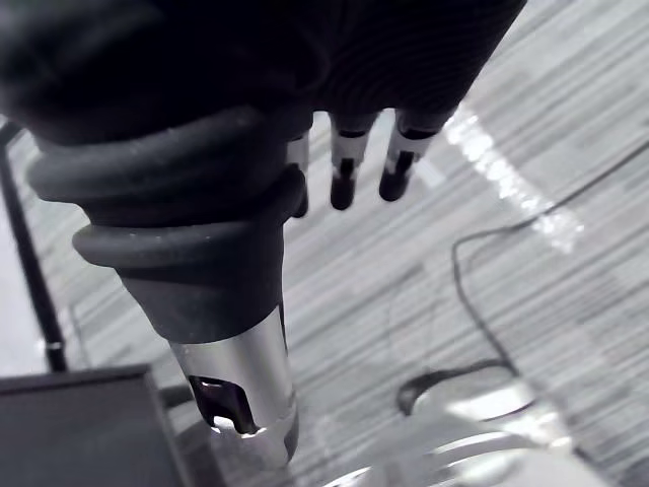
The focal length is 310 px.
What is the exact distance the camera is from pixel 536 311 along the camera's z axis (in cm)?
50.9

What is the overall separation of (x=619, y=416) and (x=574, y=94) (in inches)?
21.61

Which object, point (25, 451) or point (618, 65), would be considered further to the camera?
point (618, 65)

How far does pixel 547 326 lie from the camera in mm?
500

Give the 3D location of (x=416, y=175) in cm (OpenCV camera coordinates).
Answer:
(20.0, -16.5, 62.1)

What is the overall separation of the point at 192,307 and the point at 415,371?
0.534 metres

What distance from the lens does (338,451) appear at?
54.9 cm

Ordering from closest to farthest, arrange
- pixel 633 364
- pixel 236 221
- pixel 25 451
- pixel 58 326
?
pixel 236 221, pixel 25 451, pixel 633 364, pixel 58 326

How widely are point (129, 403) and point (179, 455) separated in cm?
9.6

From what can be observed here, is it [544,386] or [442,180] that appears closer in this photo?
[544,386]

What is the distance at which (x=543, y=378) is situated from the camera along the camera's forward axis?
48.6cm

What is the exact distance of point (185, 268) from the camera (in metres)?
0.069

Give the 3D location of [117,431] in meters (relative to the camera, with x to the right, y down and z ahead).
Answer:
(-0.228, 0.199, 0.347)

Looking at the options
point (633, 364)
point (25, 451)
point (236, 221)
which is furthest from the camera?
point (633, 364)

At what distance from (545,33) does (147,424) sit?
95.4 centimetres

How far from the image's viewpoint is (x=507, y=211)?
55.5cm

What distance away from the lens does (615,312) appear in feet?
1.567

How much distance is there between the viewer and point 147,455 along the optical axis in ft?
1.181

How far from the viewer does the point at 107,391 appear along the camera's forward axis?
0.369 meters

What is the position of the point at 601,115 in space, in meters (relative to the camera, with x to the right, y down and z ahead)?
(0.506, -0.252, 0.538)

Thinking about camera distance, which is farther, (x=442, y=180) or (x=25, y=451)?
(x=442, y=180)

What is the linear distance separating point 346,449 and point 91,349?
2.213 feet

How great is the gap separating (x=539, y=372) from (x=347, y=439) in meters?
0.338
